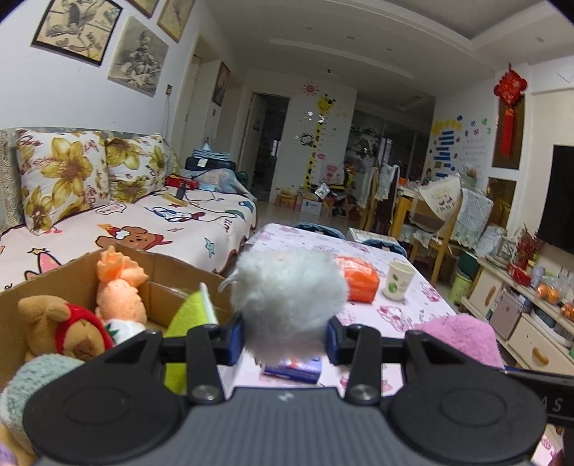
**What is the distance between the camera and the point at (393, 257)? (in meters) Leave out the unit.**
0.91

**Looking at this photo, is the point at (336, 74) or the point at (254, 93) farther from where the picture was taken?**
point at (254, 93)

**Estimate depth: the point at (280, 113). (in meters) Leave out the unit.**
4.31

**camera to the point at (481, 207) distance pls
(in meters) Leave out the unit.**
1.54

**The point at (304, 190) is how far from the camera? (in meters) Leave out the unit.**
3.98

**Please report the distance between the lens and the point at (286, 202). (in meters) Leave out the unit.**
3.94

**The point at (280, 113) and the point at (286, 202): distance? (in meters) Leave out the unit.**
1.77

